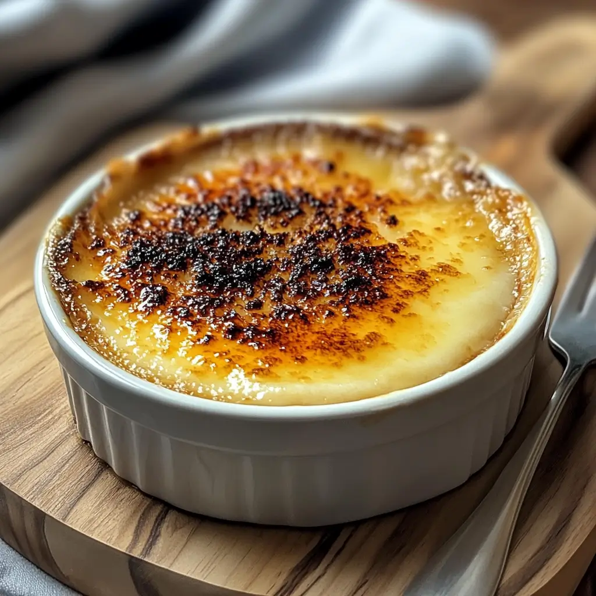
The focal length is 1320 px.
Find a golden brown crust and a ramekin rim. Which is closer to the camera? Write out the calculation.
Golden brown crust: pixel (270, 247), depth ~ 31.4 cm
Ramekin rim: pixel (298, 412), depth ~ 26.6 cm
Compare the depths: 26.6 < 31.4
Answer: ramekin rim
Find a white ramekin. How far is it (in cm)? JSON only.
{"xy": [300, 436], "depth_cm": 26.7}
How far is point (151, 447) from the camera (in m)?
0.280
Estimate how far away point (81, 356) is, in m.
0.280
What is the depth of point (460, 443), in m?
0.284
